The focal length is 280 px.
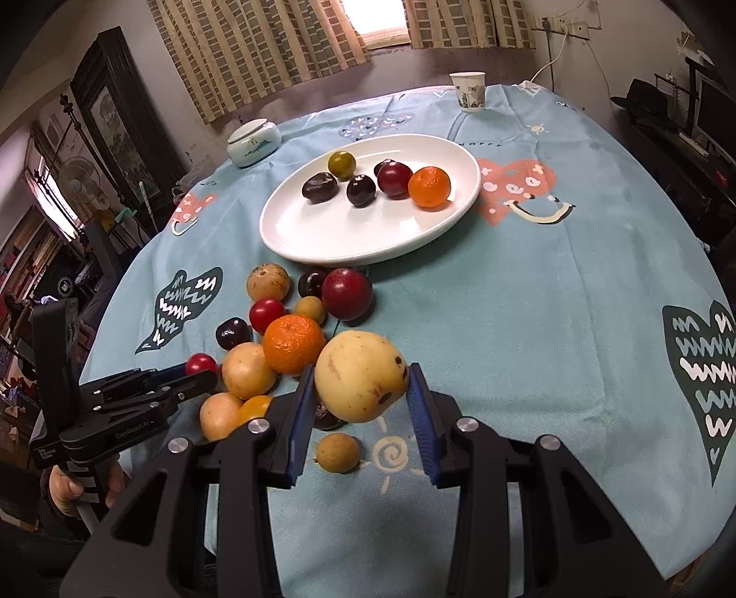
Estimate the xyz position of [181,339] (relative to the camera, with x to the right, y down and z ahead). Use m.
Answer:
(-0.215, 0.046, 0.280)

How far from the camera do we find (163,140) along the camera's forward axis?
1171 mm

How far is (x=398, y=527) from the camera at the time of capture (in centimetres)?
12.3

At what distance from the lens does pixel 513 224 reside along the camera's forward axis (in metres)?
0.24

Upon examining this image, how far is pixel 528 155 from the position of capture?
11.72 inches

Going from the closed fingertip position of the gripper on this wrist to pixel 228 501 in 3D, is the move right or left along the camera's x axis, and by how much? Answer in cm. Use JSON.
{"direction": "left", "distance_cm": 3.1}

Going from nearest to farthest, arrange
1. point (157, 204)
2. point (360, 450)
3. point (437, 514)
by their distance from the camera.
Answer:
point (437, 514) → point (360, 450) → point (157, 204)

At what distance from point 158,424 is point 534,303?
277 millimetres

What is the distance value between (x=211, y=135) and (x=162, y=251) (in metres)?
1.27

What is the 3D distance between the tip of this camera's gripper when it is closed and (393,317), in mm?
97

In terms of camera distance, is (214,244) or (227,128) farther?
(227,128)

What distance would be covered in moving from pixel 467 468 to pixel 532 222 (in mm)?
251

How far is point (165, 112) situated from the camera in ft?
3.56

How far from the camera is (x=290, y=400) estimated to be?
0.09 m

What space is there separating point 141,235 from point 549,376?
94.56 inches

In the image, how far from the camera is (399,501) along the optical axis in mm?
135

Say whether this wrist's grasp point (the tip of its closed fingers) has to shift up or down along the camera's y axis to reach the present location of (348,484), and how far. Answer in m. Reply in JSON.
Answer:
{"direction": "down", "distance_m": 0.077}

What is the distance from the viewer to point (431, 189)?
256mm

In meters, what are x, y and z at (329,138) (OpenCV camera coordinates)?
(-0.074, -0.343, 0.526)

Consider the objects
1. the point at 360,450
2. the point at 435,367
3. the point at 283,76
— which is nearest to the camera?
the point at 360,450

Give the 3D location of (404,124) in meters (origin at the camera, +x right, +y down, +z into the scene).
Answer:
(0.077, -0.343, 0.470)

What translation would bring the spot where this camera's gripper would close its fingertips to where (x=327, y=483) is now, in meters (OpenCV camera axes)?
(-0.024, 0.080, 0.023)

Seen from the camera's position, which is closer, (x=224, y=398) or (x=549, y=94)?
(x=224, y=398)

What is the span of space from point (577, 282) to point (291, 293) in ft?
0.85

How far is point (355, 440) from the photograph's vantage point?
158 mm

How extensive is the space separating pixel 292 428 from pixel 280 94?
1444 mm
